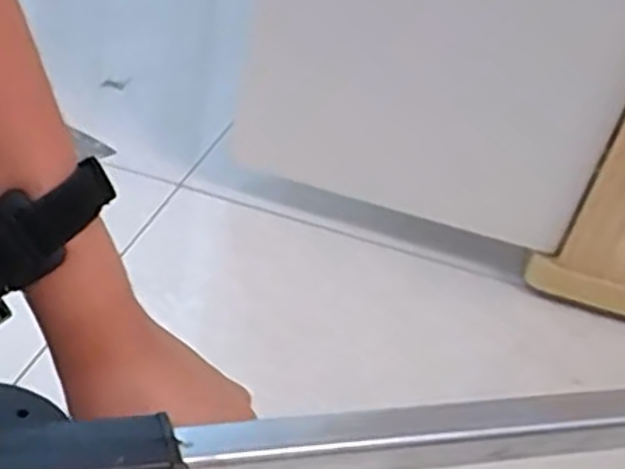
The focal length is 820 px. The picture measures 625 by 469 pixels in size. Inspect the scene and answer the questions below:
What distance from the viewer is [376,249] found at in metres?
0.784

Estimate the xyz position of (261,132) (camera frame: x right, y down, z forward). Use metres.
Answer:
(-0.048, -0.091, 0.753)

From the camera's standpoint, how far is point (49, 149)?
0.308m

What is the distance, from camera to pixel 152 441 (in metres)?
0.220

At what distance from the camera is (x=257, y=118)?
29.27 inches

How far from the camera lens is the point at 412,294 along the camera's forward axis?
76.5cm

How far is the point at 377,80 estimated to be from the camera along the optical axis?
2.120 ft

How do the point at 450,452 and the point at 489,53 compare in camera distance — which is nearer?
the point at 450,452

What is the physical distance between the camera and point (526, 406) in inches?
11.13

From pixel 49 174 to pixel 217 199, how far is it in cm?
48.6

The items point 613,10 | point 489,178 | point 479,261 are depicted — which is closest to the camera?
point 613,10

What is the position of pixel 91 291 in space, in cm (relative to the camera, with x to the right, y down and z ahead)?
(-9.0, 2.3, 32.5)

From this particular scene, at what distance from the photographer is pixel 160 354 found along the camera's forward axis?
34.5cm

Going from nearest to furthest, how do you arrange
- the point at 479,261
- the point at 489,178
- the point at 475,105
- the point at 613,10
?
the point at 613,10
the point at 475,105
the point at 489,178
the point at 479,261

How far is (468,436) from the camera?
0.876 feet

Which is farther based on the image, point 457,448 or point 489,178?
point 489,178

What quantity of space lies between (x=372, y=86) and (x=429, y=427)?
1.402 ft

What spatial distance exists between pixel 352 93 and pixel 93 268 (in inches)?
14.99

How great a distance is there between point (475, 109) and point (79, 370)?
1.259ft

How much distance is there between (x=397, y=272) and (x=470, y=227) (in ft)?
0.239

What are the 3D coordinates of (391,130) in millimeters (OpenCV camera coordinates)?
(57, -78, 673)

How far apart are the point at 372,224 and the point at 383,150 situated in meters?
0.121

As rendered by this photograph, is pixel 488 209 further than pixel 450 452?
Yes
